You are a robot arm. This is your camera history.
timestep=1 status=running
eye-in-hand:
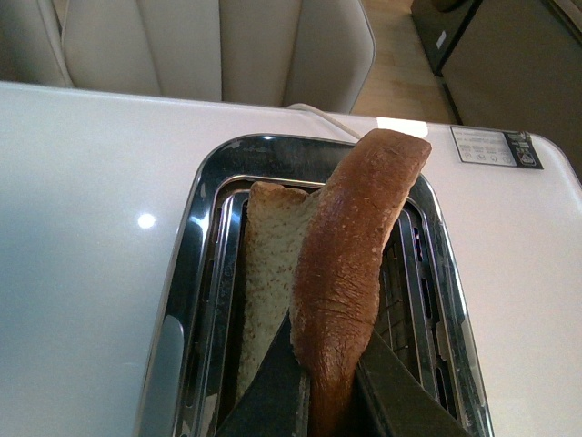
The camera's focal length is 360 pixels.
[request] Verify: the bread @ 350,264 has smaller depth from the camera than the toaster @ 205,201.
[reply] Yes
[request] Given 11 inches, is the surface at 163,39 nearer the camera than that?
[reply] No
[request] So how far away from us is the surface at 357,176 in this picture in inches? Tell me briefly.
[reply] Around 3.3 inches.
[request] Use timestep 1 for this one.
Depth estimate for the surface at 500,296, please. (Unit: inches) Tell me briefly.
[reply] The camera is 16.8 inches from the surface at 500,296.
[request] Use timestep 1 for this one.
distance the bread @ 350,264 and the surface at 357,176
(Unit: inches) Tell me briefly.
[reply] Roughly 0.9 inches.
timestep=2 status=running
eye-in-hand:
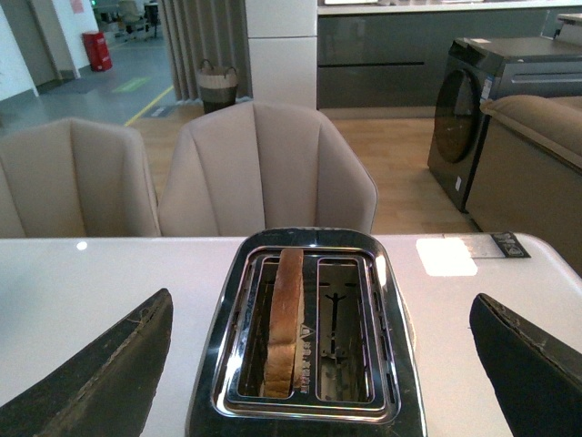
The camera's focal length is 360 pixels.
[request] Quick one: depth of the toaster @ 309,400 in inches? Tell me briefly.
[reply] The depth is 9.0 inches.
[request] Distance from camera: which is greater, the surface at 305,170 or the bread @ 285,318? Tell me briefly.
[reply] The more distant is the surface at 305,170.
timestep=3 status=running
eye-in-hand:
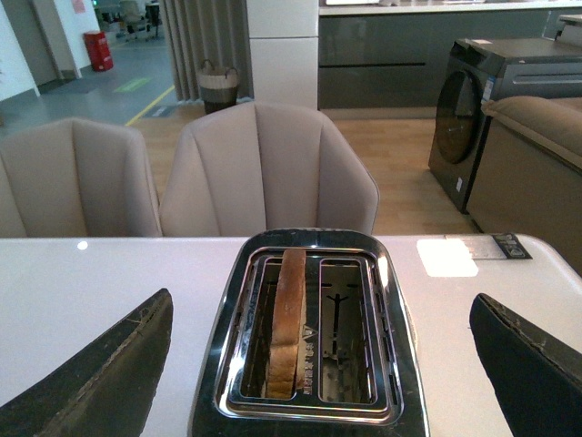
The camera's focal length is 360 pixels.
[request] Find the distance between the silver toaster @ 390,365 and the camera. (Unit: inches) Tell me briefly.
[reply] Roughly 10.0 inches.
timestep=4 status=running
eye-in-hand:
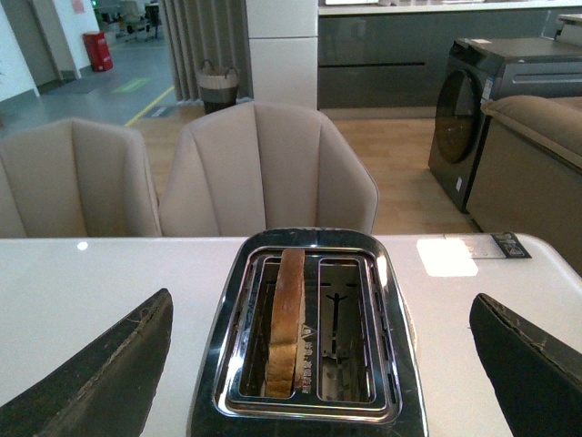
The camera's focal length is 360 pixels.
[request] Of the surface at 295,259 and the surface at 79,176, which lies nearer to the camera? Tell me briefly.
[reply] I'd say the surface at 295,259.
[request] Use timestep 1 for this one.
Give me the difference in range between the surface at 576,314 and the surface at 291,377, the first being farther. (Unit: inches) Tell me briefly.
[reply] Around 14.3 inches, I think.
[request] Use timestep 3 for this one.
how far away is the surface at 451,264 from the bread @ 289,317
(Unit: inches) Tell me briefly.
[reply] Just about 19.1 inches.
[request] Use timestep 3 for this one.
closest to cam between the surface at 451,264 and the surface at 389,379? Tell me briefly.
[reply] The surface at 389,379 is closer.
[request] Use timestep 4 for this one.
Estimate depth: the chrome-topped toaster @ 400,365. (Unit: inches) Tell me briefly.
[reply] Estimated at 9.8 inches.
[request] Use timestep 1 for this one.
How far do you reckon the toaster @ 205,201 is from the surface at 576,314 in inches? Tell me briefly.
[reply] That's roughly 18.4 inches.
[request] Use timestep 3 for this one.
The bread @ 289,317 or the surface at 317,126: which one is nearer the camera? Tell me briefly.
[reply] The bread @ 289,317 is in front.
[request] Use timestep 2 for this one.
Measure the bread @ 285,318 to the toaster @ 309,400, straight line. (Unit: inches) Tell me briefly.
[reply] About 2.1 inches, straight-line.
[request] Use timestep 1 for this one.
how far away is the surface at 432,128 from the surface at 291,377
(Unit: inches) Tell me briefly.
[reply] roughly 22.0 inches
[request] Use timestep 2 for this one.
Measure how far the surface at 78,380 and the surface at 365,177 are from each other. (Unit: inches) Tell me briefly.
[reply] Somewhere around 32.1 inches.
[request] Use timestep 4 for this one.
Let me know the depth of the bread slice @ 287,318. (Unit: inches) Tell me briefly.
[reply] It's 9.6 inches away.
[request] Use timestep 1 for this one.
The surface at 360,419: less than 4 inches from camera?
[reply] Yes
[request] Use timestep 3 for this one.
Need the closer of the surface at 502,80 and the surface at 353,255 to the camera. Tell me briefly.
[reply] Looks like the surface at 353,255.
